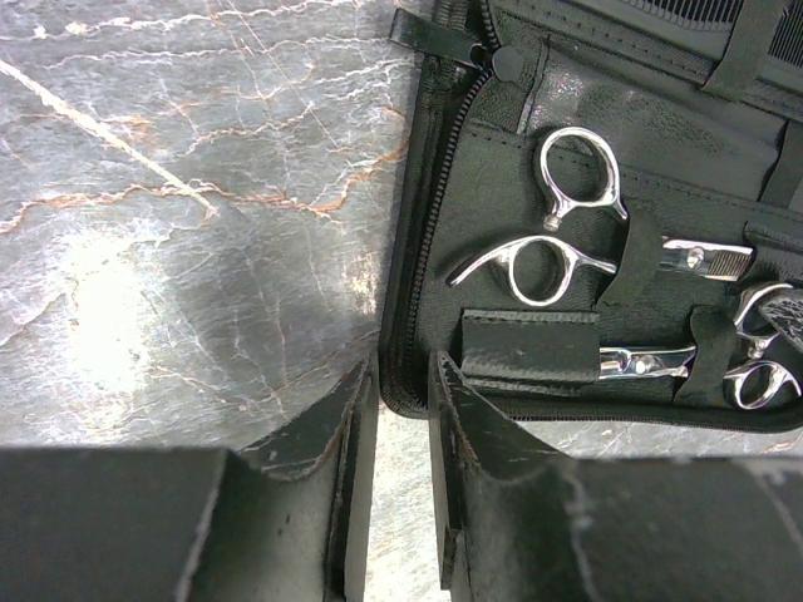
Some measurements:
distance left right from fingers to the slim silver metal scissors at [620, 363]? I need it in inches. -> 3.1 in to the right to line up with the slim silver metal scissors at [620, 363].
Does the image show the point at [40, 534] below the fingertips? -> Yep.
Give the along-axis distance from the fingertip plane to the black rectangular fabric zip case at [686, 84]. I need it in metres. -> 0.082 m or so.
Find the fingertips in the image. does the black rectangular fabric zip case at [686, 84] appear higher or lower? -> In the image, the black rectangular fabric zip case at [686, 84] appears higher than the fingertips.
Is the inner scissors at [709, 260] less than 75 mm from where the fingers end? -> nope
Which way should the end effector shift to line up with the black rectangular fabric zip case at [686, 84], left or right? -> Right.
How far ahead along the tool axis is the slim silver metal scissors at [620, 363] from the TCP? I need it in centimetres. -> Roughly 1.5 cm.
